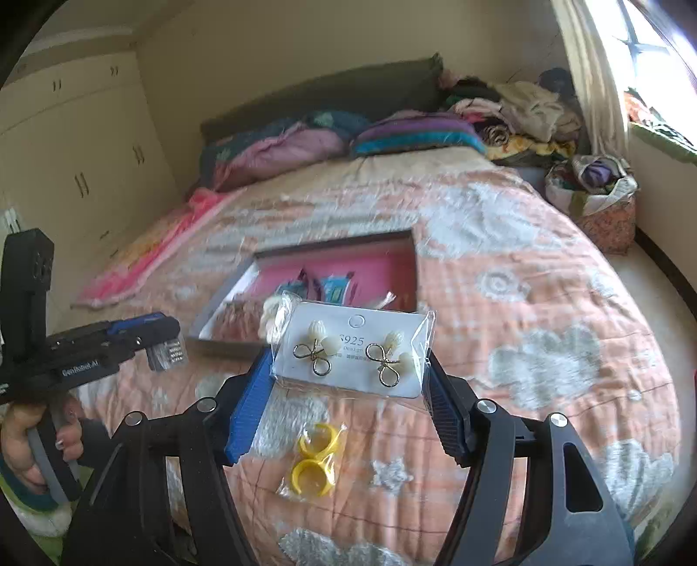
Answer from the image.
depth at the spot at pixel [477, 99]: 1188 millimetres
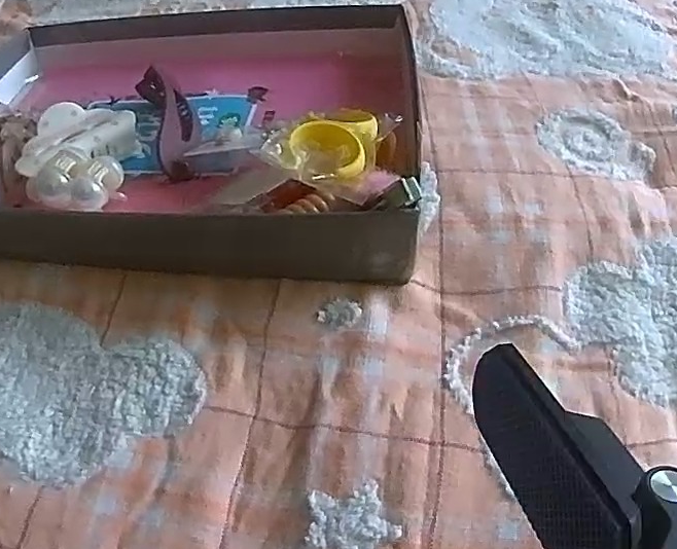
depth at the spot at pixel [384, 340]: 270 millimetres
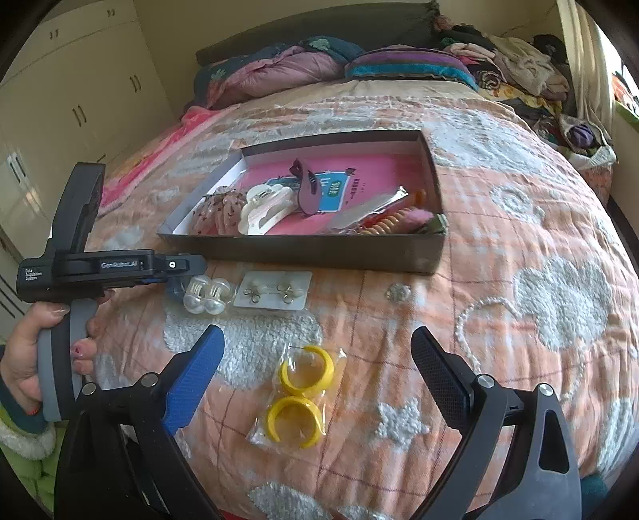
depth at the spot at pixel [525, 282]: 154 millimetres
